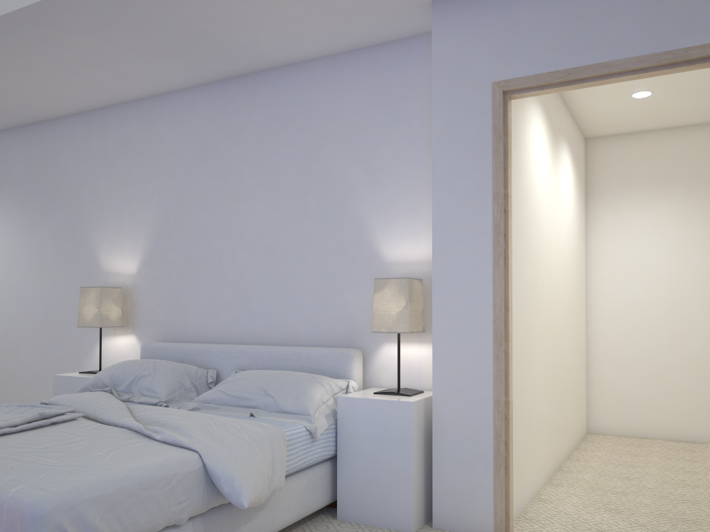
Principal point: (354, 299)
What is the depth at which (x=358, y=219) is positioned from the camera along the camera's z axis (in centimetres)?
344

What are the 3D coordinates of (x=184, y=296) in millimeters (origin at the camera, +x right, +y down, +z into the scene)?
(-1127, -14, 4049)

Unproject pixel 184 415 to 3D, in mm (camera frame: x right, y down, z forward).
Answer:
(-735, 503, 2651)

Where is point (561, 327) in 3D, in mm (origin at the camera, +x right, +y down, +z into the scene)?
(1389, 191, 4136)

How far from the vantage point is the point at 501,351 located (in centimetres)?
274

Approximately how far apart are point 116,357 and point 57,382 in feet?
1.45

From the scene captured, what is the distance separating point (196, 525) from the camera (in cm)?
219

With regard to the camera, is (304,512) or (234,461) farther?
(304,512)

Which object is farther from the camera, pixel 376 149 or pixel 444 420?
pixel 376 149

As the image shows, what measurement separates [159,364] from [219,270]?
703 millimetres

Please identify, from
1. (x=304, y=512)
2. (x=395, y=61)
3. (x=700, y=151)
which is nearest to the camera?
(x=304, y=512)

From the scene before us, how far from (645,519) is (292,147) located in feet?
9.04

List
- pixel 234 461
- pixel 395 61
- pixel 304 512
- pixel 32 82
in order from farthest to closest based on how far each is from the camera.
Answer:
pixel 32 82
pixel 395 61
pixel 304 512
pixel 234 461

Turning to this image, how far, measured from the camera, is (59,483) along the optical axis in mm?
1789

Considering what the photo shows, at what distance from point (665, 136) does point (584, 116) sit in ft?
2.74

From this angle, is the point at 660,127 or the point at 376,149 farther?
the point at 660,127

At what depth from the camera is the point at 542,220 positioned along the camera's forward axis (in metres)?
3.62

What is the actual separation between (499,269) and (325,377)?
106cm

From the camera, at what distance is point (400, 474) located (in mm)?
2836

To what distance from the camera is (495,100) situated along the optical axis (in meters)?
2.78

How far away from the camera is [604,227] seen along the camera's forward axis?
5.15 metres

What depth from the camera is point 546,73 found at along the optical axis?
2673 mm

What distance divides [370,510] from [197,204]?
225 centimetres
